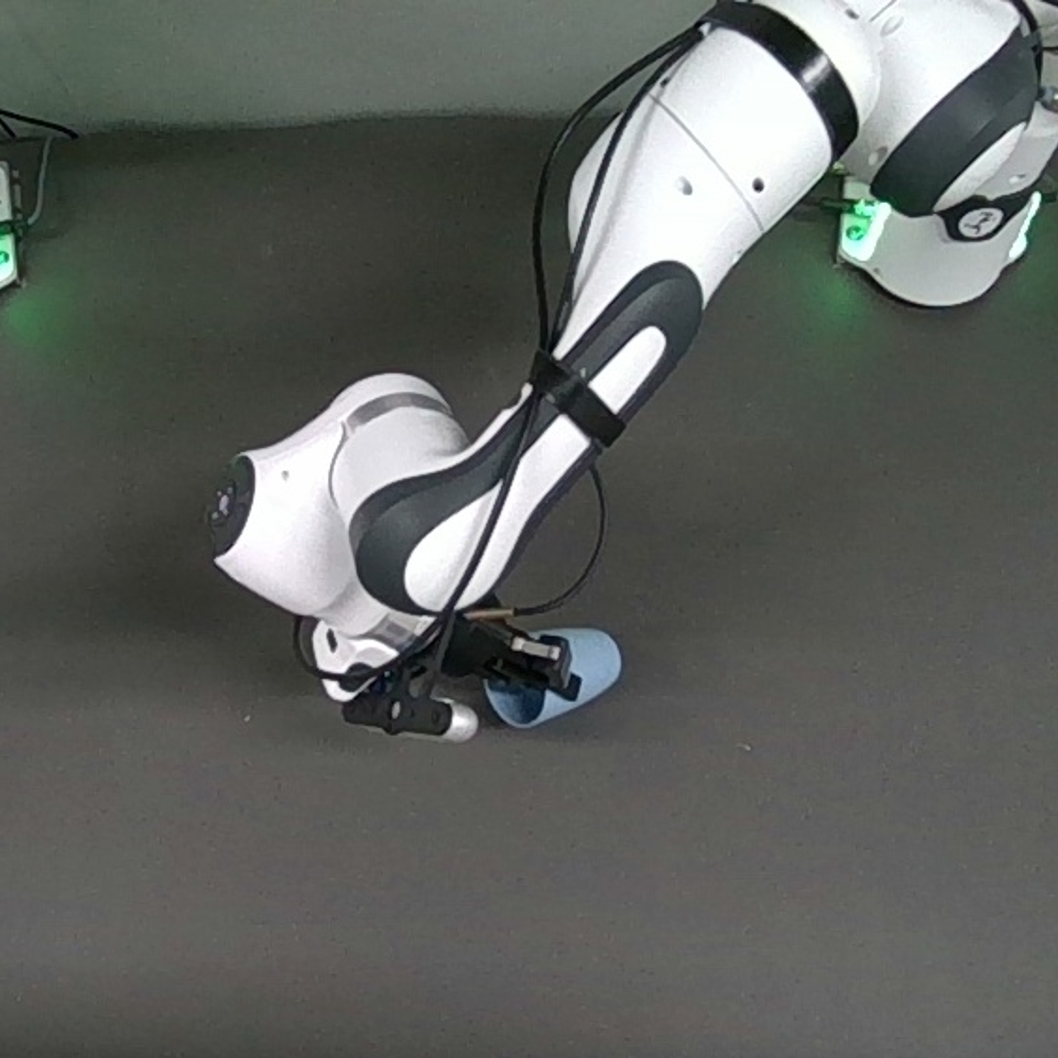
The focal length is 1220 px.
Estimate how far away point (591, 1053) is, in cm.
99.4
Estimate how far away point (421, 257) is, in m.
1.26
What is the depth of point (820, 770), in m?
1.07
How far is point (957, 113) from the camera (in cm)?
70.4
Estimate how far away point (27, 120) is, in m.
1.35
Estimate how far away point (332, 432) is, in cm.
76.8
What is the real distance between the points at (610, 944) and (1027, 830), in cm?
36.8
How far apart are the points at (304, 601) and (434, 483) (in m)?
0.16
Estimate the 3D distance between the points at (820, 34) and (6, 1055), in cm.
92.7
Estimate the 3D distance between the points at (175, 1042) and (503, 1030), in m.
0.27
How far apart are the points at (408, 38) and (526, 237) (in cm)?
23.4
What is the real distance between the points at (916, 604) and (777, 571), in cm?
12.6
